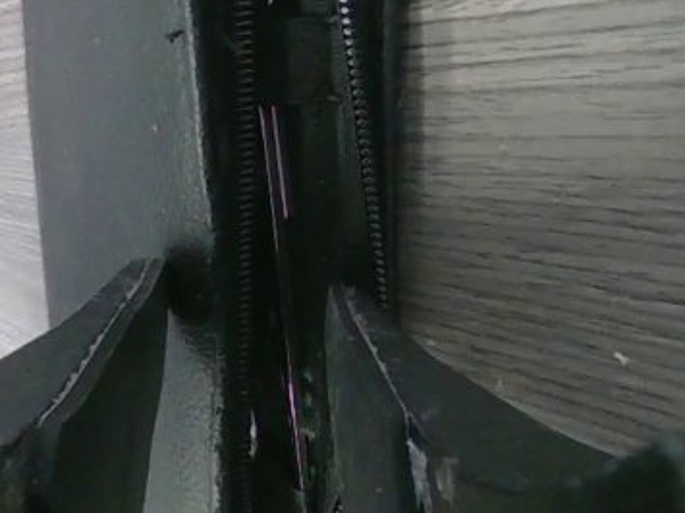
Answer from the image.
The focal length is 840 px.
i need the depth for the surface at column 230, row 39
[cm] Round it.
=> Depth: 14 cm.
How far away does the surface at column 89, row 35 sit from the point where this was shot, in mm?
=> It's roughly 163 mm from the lens.
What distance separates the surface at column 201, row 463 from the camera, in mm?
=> Depth: 160 mm.
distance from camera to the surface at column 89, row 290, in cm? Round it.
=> Somewhere near 18 cm.
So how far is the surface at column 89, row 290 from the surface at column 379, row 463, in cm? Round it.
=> About 11 cm.
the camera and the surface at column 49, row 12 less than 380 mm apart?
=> yes
